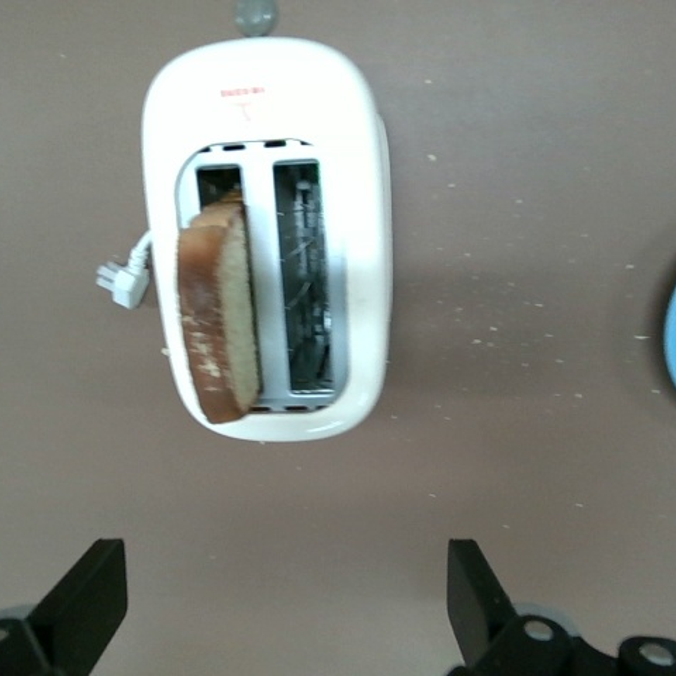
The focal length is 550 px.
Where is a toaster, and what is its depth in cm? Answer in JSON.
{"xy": [265, 237], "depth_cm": 29.5}
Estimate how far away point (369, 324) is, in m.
0.300
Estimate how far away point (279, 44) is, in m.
0.269
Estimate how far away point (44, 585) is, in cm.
58.4
